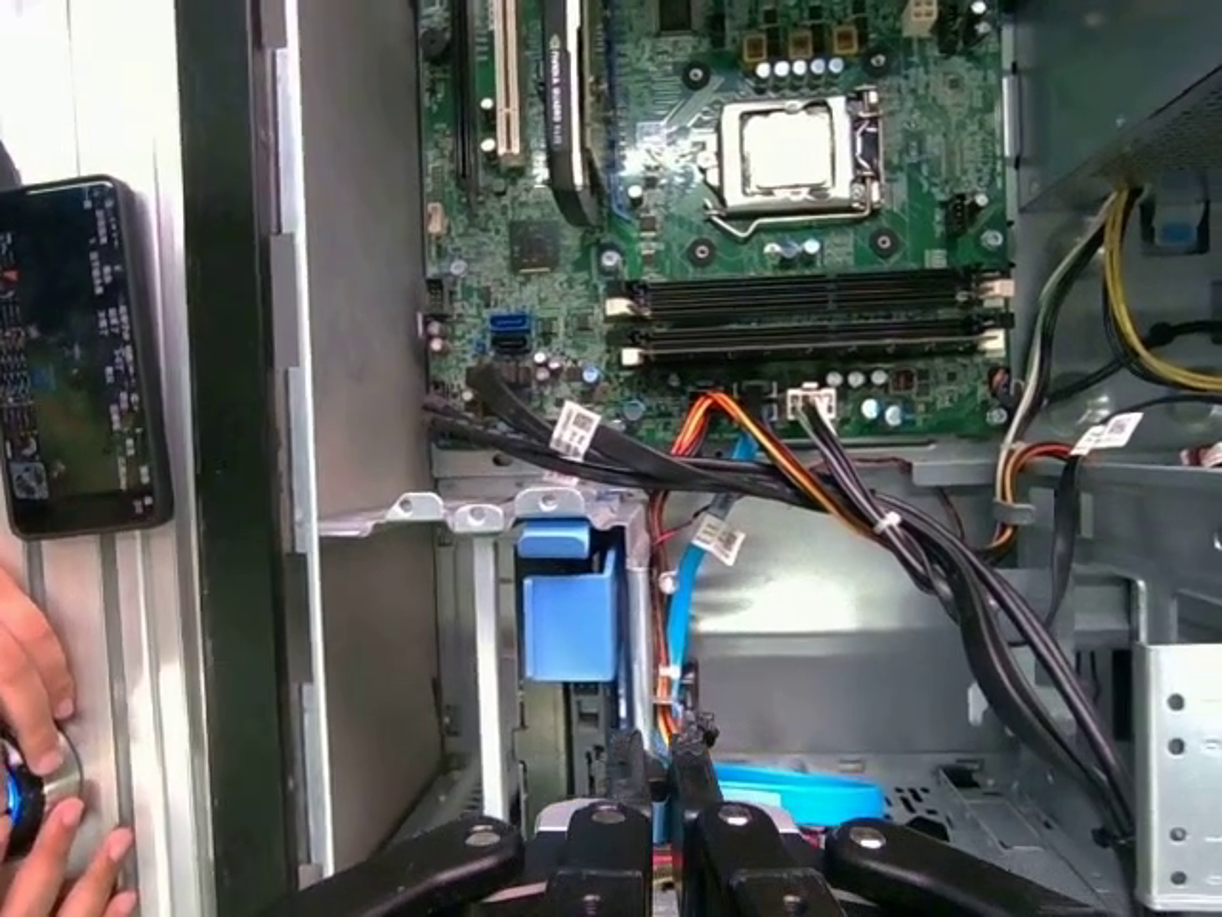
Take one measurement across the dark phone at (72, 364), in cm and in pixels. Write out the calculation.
Real size ≈ 16.4 cm
Edge pixels: (51, 185), (93, 532)
Size in pixels = √((93 - 51)² + (532 - 185)²) = 350 px
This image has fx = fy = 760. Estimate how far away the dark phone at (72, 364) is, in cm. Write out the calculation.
Distance from the camera = focal length × real size / size in pixels = 760 × 16.4 / 350 = 35.6 cm
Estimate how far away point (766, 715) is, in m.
0.338
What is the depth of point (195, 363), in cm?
17.5
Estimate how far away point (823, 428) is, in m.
0.274
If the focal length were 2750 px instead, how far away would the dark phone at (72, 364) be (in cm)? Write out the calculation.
Distance from the camera = focal length × real size / size in pixels = 2750 × 16.4 / 350 = 128.9 cm
